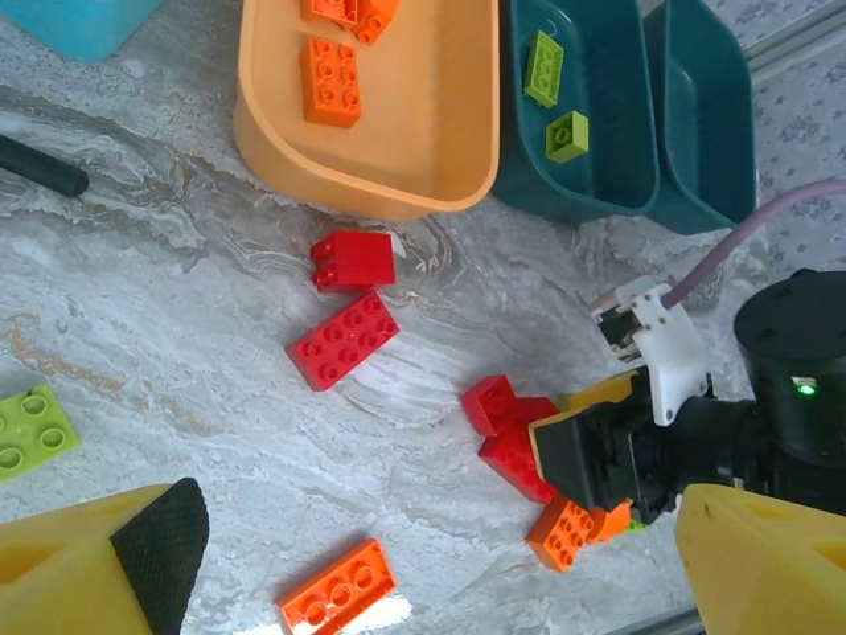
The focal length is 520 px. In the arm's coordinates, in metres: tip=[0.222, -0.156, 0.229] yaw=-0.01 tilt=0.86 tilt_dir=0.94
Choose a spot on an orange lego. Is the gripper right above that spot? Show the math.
Orange lego: at (337, 588)
Spot straight below the gripper: (200, 459)
Error right in the image ≈ 0.079 m
Error up in the image ≈ -0.072 m
Image right, in the arm's axes = (cos(yaw), sin(yaw)) = (cos(-0.01), sin(-0.01)) = (1.000, -0.010)
Image up, in the arm's axes = (-sin(yaw), cos(yaw)) = (0.010, 1.000)
Move = error right × image right + error up × image up = 0.079 × (1.000, -0.010) + (-0.072) × (0.010, 1.000) = (0.078, -0.073) m
New position = tip + move = (0.222, -0.156) + (0.078, -0.073) = (0.300, -0.229) m
Distance to move = √(0.078² + (-0.073)²) = 0.107 m
Lined up (within 0.02 m)? 0.107 ≥ 0.02, so no
